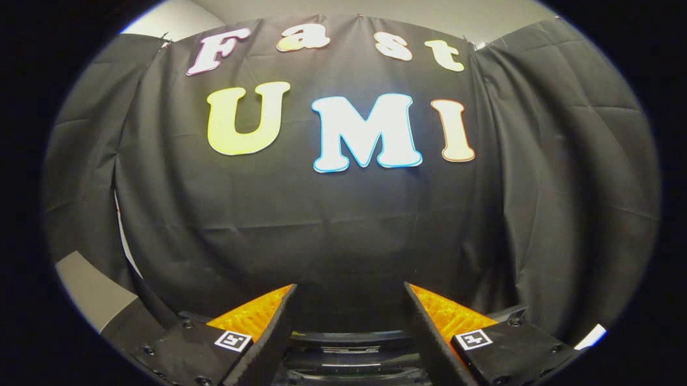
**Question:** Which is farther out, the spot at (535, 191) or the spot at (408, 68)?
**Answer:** spot at (408, 68)

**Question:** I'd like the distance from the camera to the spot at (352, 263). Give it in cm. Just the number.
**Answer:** 65.5

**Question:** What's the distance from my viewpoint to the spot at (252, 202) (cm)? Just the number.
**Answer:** 64.3

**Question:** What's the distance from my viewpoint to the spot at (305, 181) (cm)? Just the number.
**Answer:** 65.7

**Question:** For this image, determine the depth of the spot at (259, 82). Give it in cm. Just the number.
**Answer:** 66.1

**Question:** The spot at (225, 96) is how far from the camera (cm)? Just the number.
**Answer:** 63.5

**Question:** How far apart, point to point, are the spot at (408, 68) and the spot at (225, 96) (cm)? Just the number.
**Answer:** 73.0

